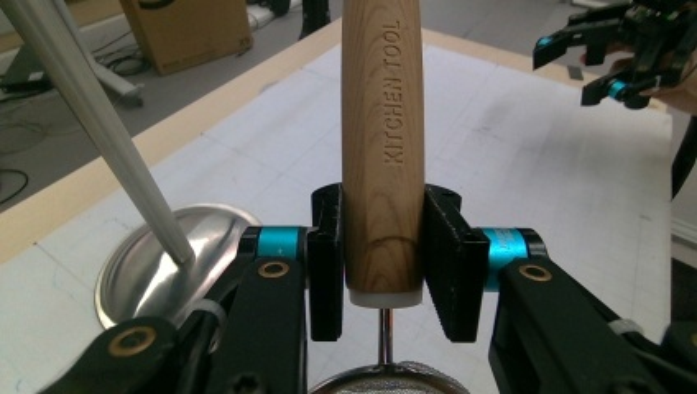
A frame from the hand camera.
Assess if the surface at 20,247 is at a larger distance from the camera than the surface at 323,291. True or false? True
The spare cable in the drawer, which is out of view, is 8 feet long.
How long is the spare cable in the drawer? 8 feet
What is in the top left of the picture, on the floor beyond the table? A cardboard box
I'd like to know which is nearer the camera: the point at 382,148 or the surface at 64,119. The point at 382,148
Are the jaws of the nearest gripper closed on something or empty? They are closed on a wooden handle.
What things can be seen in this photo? A wooden-handled kitchen tool held in a black gripper, a metal stand with a round base, a white-topped table, a cardboard box, some cables and another gripper.
